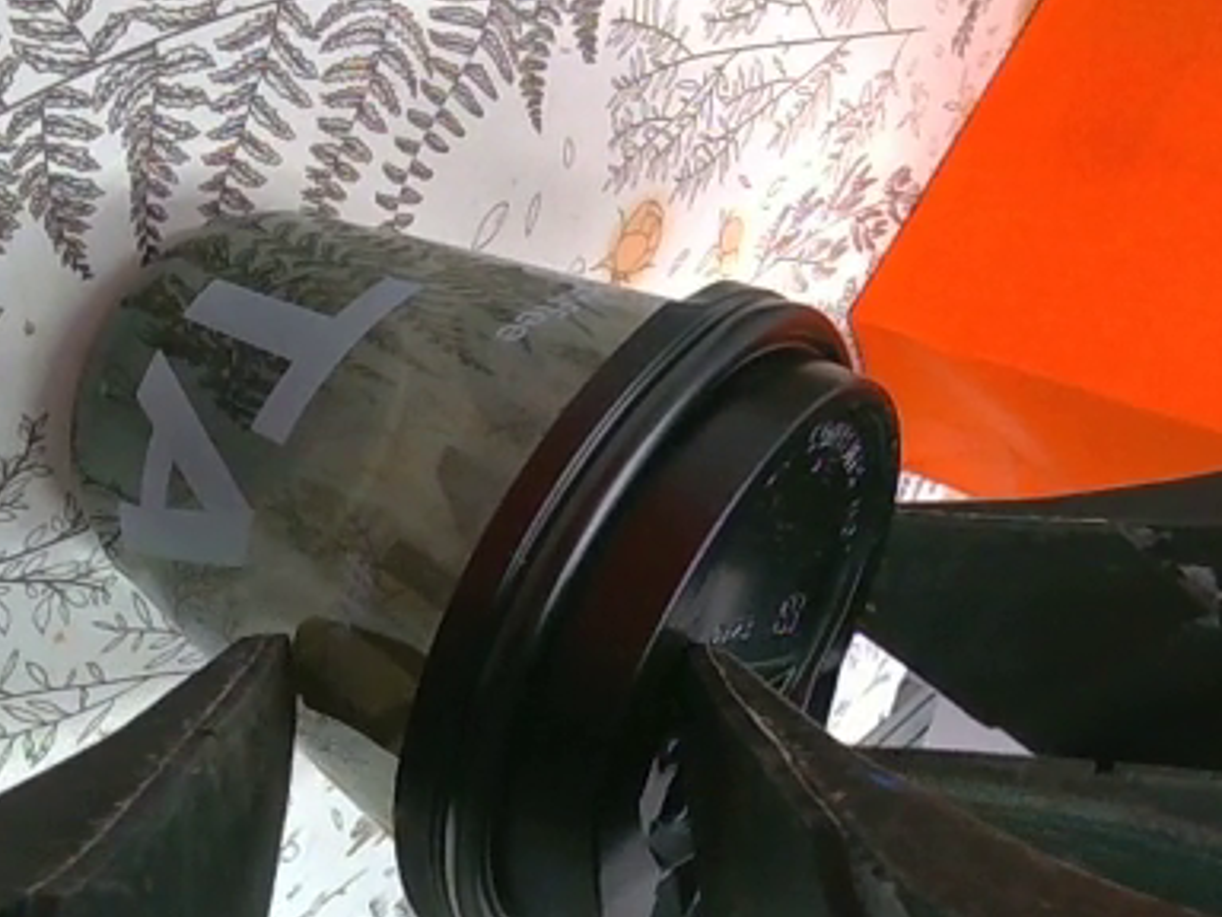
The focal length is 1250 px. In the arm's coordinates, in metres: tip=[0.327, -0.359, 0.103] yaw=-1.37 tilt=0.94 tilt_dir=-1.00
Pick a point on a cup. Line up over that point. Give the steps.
Cup: at (498, 479)
Where the gripper would land: (130, 485)
Offset right in the picture ≈ 0.002 m
Offset up in the picture ≈ 0.026 m
Picture right, in the arm's axes = (cos(yaw), sin(yaw)) = (cos(-1.37), sin(-1.37)) = (0.199, -0.980)
Picture up, in the arm's axes = (-sin(yaw), cos(yaw)) = (0.980, 0.199)
Move = offset right × picture right + offset up × picture up = 0.002 × (0.199, -0.980) + 0.026 × (0.980, 0.199) = (0.026, 0.003) m
New position = tip + move = (0.327, -0.359) + (0.026, 0.003) = (0.353, -0.356) m
Length of the move = √(0.026² + 0.003²) = 0.026 m
Already lined up (within 0.02 m)? 0.026 ≥ 0.02, so no
